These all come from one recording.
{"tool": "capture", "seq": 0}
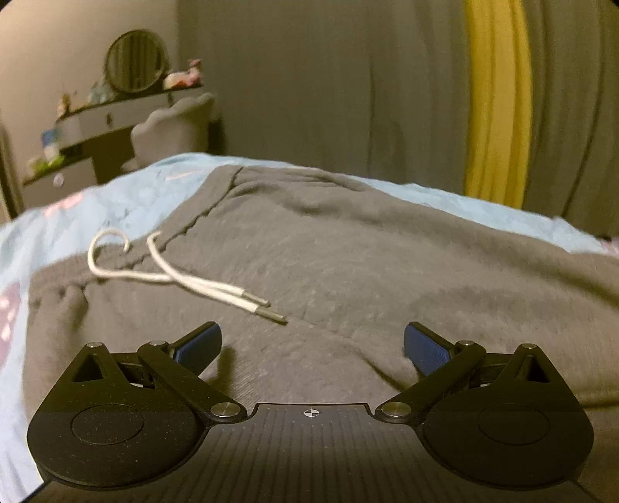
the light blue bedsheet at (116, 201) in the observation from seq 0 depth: 0.415m
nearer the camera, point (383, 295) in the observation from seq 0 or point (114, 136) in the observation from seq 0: Point (383, 295) in the observation from seq 0
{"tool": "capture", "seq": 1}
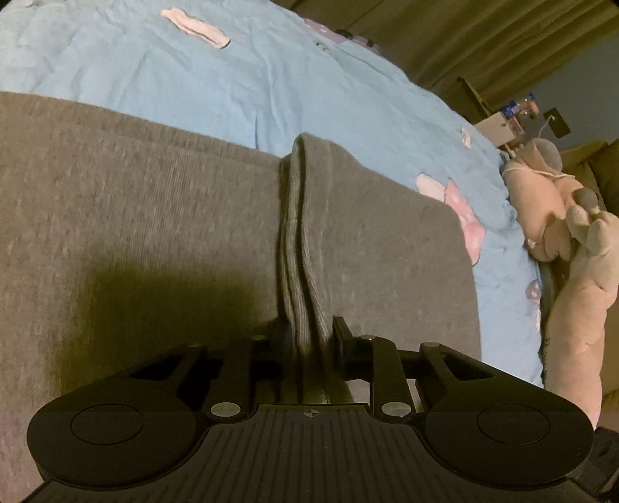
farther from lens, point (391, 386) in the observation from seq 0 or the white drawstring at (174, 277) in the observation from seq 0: The white drawstring at (174, 277) in the observation from seq 0
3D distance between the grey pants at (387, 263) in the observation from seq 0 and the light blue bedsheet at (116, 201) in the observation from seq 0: 0.451m
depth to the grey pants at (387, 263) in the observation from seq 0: 0.222m
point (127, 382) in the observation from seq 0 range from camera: 0.063m
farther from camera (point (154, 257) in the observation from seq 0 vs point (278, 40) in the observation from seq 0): Point (278, 40) in the observation from seq 0
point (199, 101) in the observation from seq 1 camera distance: 0.169m
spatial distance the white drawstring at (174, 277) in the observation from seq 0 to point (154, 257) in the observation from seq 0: 0.045m
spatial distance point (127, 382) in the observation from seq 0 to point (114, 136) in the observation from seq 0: 1.574m
